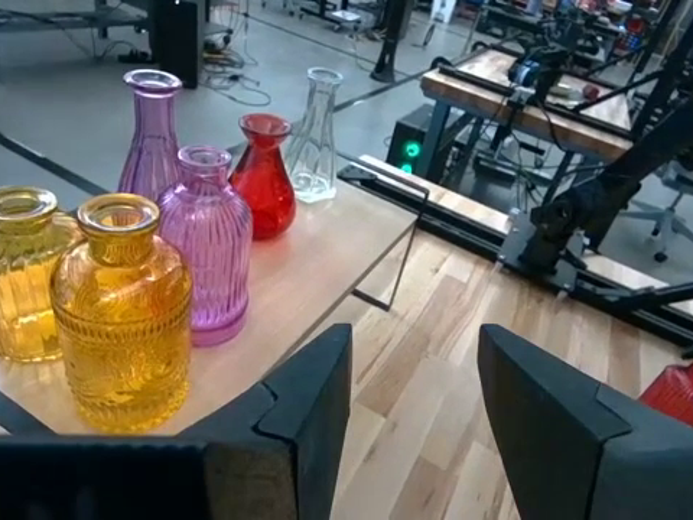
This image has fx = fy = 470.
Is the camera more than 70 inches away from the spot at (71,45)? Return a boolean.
true

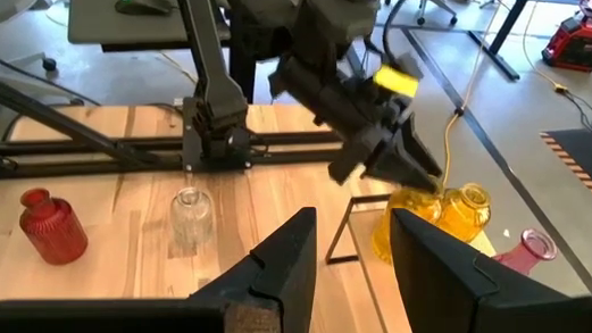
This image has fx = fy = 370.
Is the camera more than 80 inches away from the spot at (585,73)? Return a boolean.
true

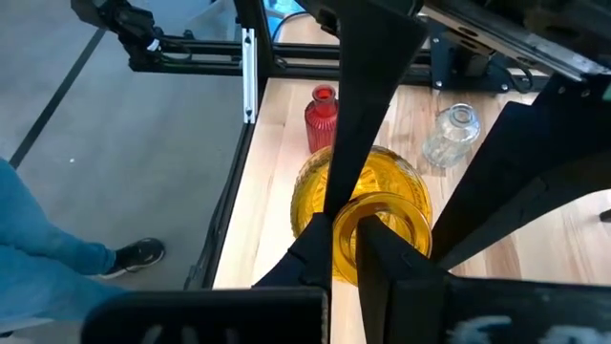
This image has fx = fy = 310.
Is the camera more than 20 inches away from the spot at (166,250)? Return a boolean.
true

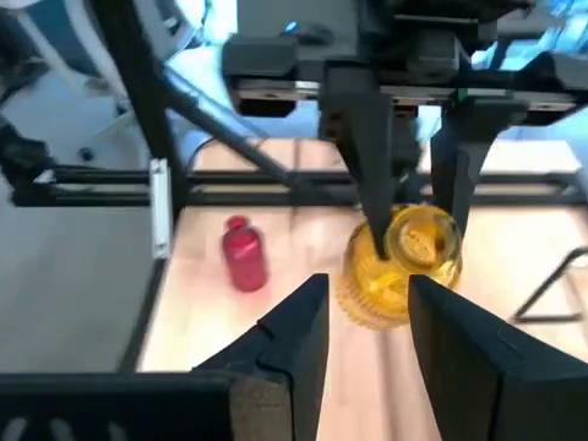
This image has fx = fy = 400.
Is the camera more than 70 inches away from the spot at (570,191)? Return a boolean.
false

